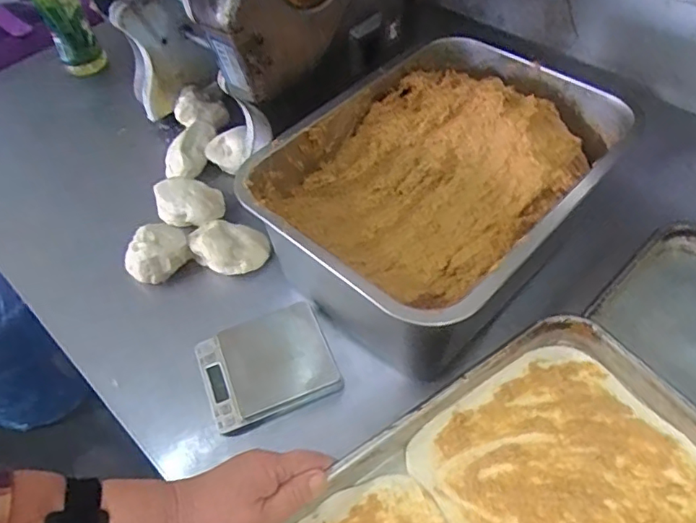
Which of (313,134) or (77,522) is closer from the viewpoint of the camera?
(77,522)

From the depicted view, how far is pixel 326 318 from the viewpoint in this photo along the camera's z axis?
1.955ft

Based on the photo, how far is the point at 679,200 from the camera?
26.32 inches

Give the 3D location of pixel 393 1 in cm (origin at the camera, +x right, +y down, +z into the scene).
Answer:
(5.3, -30.2, 64.3)

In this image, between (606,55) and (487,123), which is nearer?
(487,123)

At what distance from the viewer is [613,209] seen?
67.7 cm

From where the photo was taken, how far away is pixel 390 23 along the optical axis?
0.671 metres

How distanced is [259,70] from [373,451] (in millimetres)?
366

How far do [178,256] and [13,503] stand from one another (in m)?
0.329

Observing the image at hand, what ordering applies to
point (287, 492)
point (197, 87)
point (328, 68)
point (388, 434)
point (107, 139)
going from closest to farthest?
1. point (287, 492)
2. point (388, 434)
3. point (328, 68)
4. point (197, 87)
5. point (107, 139)

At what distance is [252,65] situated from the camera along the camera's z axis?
1.727 feet

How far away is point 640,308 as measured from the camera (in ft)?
1.775

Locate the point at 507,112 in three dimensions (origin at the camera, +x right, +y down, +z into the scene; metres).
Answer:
(0.166, -0.155, 0.575)

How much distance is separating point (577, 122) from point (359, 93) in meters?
0.236

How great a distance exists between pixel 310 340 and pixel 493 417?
0.638ft

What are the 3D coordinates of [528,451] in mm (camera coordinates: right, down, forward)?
(140, 148, 430)

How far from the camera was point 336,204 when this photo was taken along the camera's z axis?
0.594m

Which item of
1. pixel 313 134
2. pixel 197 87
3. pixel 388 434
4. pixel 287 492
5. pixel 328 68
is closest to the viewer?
pixel 287 492

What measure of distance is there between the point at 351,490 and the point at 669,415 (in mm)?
258

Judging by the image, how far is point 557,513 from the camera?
1.320 ft

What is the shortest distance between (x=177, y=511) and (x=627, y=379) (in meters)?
0.363

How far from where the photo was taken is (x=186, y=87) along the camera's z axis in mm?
787

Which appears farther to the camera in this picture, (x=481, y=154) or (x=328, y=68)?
(x=328, y=68)
